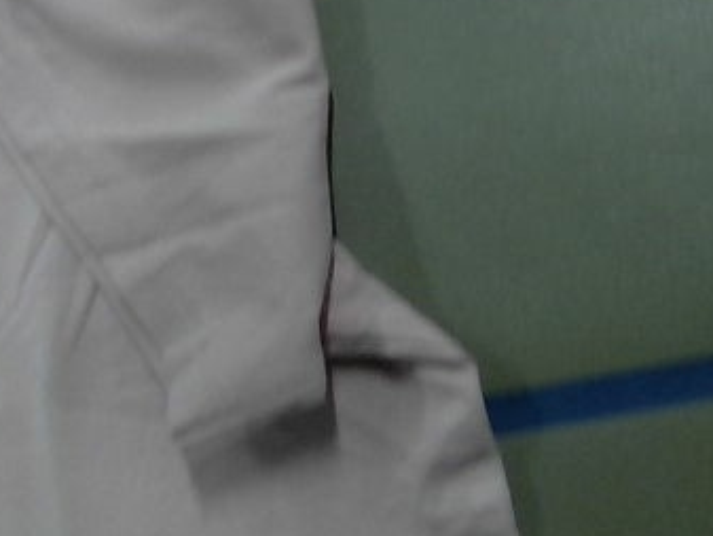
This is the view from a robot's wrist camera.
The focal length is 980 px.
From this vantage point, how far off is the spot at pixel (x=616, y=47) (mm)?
roughly 244 millimeters
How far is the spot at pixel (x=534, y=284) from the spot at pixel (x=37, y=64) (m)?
roughly 0.156 meters
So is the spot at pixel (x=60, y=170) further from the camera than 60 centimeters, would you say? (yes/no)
no
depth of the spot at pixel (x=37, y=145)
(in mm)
roughly 279 millimeters
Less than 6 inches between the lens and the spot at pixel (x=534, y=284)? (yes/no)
no
